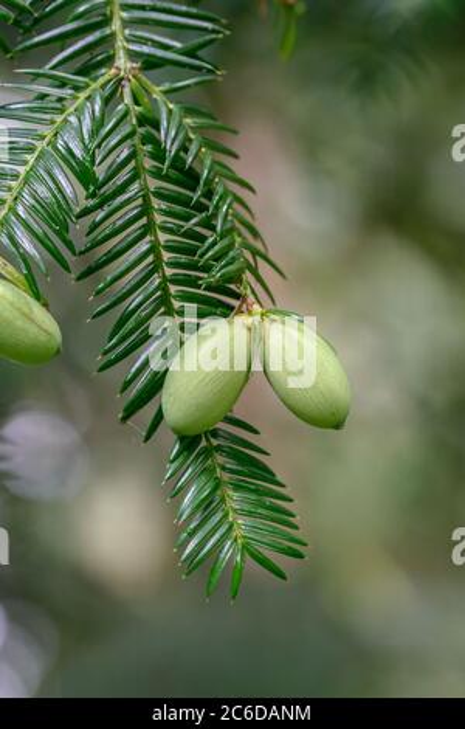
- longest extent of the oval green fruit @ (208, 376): 3.0cm.
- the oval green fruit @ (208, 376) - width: 1.6cm.
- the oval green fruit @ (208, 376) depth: 30.3cm.
